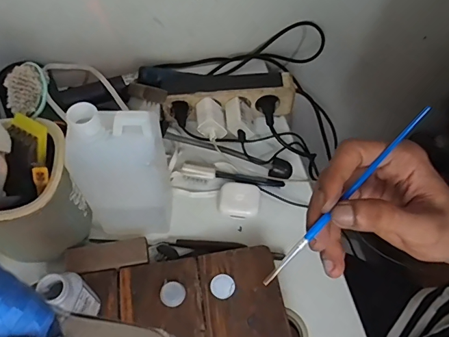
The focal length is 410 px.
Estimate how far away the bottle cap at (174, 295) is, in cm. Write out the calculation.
Edges: (172, 280), (172, 307)
Real size ≈ 3.0 cm
Apparent size = 307 − 280 = 27 px
Distance from the camera = focal length × real size ÷ apparent size = 410 × 3.0 ÷ 27 = 45.6 cm
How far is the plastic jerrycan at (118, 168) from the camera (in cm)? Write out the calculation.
Edges: (121, 110), (121, 235)
Real size ≈ 14.0 cm
Apparent size = 235 − 110 = 125 px
Distance from the camera = focal length × real size ÷ apparent size = 410 × 14.0 ÷ 125 = 45.9 cm
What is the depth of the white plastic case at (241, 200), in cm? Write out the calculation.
Edges: (217, 200), (260, 200)
Real size ≈ 5.6 cm
Apparent size = 260 − 217 = 43 px
Distance from the camera = focal length × real size ÷ apparent size = 410 × 5.6 ÷ 43 = 53.4 cm
